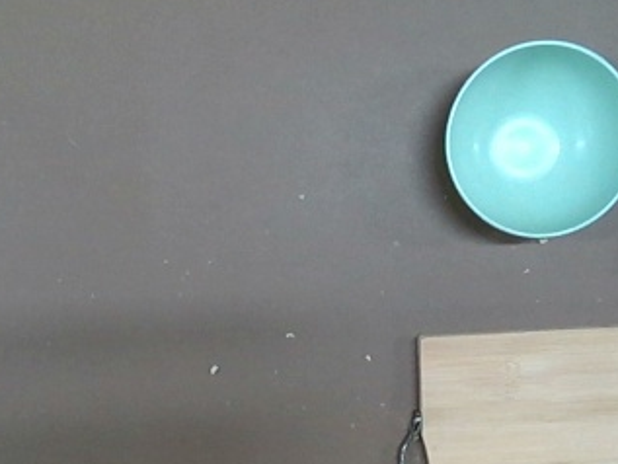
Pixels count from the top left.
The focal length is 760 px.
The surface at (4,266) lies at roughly 59.1 cm from the camera.
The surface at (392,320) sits 58.7 cm from the camera.
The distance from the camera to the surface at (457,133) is 55.5 cm.
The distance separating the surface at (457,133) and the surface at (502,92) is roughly 4.6 cm.
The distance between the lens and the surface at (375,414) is 58.8 cm.
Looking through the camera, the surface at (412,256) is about 58.6 cm away.
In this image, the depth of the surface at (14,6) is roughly 58.7 cm.
